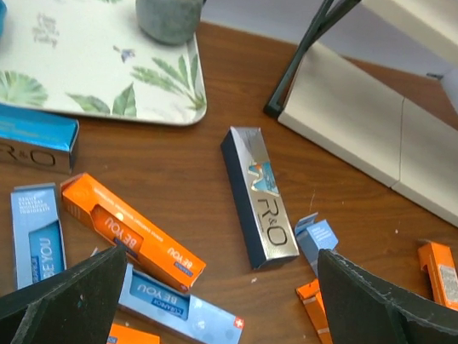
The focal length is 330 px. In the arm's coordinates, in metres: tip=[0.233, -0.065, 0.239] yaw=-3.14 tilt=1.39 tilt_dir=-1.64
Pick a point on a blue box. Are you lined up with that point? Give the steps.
Blue box: at (178, 307)
Going straight down, the gripper lands at: (148, 332)
Offset right in the image ~ 0.022 m
Offset up in the image ~ 0.020 m
Image right, in the arm's axes = (cos(yaw), sin(yaw)) = (cos(-3.14), sin(-3.14)) = (-1.000, -0.002)
Image up, in the arm's axes = (-sin(yaw), cos(yaw)) = (0.002, -1.000)
Move = offset right * image right + offset up * image up = 0.022 * (-1.000, -0.002) + 0.020 * (0.002, -1.000) = (-0.022, -0.020) m
Goal = tip + move = (0.233, -0.065) + (-0.022, -0.020) = (0.211, -0.085) m
Distance to move = sqrt((-0.022)**2 + (-0.020)**2) = 0.030 m
Lined up (within 0.02 m)? 0.030 >= 0.02, so no
